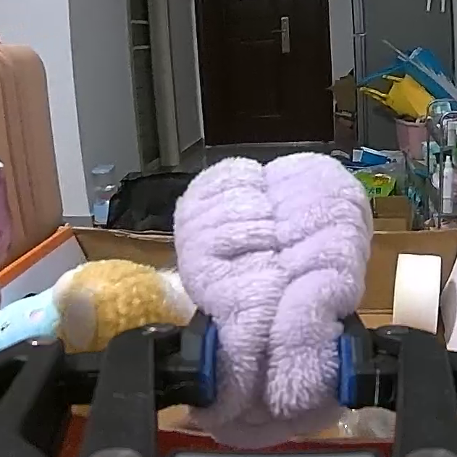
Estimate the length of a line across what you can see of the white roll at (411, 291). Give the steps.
True size ≈ 3.2 cm
Edge pixels: (393, 290), (440, 294)
Size in pixels = sqrt((440 - 393)^2 + (294 - 290)^2) = 47 px
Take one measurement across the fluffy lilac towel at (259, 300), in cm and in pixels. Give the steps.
True size ≈ 3.9 cm
Edge pixels: (196, 305), (362, 294)
Size in pixels = sqrt((362 - 196)^2 + (305 - 294)^2) = 166 px
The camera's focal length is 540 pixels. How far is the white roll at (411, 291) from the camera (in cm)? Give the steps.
Depth = focal length * true size / size in pixels = 540 * 3.2 / 47 = 36.8 cm
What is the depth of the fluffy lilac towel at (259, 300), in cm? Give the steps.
Depth = focal length * true size / size in pixels = 540 * 3.9 / 166 = 12.7 cm
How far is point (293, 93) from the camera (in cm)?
478.2
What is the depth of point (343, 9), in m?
4.55
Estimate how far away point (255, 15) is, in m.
4.63
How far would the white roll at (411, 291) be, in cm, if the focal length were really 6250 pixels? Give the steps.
Depth = focal length * true size / size in pixels = 6250 * 3.2 / 47 = 425.5 cm
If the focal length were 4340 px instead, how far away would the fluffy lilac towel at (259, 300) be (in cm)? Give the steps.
Depth = focal length * true size / size in pixels = 4340 * 3.9 / 166 = 102.0 cm
